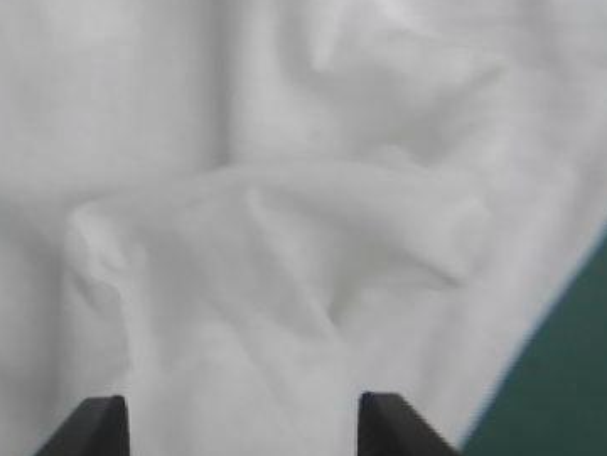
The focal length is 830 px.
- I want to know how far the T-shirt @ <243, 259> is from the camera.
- Close to 19.6 centimetres.
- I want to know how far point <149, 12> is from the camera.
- Close to 18.1 centimetres.
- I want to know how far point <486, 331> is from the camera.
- Close to 20.6 centimetres.
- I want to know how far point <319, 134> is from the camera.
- Close to 19.1 centimetres.
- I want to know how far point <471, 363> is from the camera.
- Close to 20.8 centimetres.
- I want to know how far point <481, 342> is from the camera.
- Close to 20.6 centimetres.
